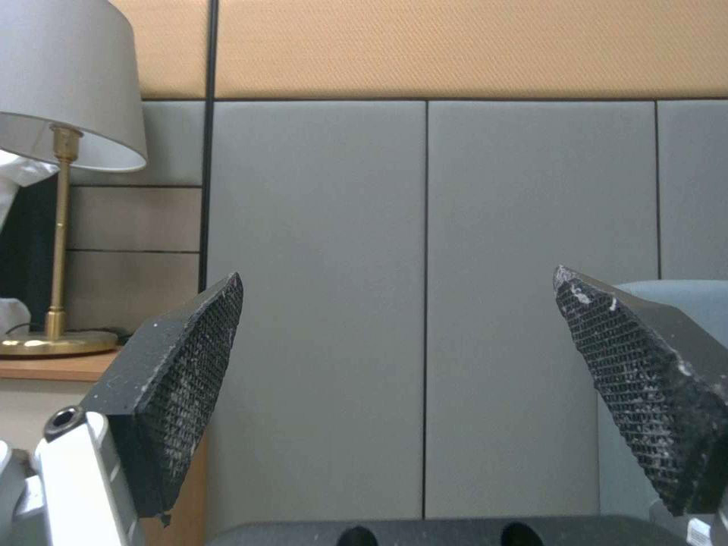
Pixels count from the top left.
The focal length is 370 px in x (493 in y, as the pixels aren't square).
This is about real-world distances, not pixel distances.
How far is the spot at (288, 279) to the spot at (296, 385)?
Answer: 187 mm
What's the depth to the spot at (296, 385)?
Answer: 865 mm
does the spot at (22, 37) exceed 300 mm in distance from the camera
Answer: Yep
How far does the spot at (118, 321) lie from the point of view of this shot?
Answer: 881 mm
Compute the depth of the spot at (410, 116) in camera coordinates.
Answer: 858 mm
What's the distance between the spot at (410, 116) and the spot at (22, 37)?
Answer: 750 mm
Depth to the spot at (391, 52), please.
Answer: 868 mm
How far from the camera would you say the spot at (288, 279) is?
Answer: 869 mm
